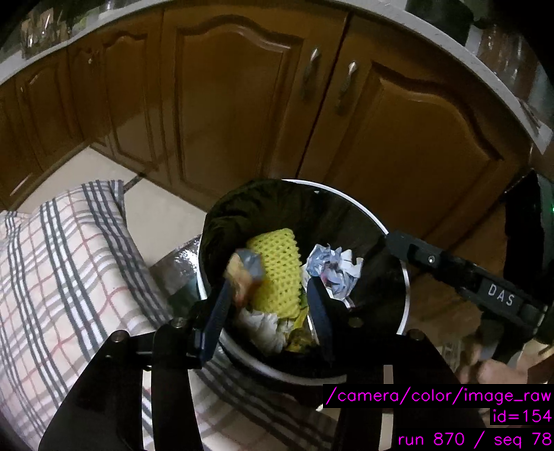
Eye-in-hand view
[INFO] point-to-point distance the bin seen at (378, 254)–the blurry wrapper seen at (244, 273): 15.0 centimetres.
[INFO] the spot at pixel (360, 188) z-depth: 44.7 centimetres.
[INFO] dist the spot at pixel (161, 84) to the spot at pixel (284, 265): 59.7 centimetres.
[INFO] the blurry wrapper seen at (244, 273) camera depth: 19.1 centimetres.
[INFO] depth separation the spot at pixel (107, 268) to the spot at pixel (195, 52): 20.9 centimetres.
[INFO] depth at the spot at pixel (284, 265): 23.8 centimetres.
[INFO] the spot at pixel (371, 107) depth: 31.5 centimetres.
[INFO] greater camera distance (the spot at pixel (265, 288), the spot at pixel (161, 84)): The spot at pixel (161, 84).
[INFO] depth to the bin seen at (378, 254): 21.9 centimetres.
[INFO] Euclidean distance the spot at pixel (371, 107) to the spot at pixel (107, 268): 45.2 centimetres.
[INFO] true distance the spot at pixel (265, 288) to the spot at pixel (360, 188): 34.5 centimetres.
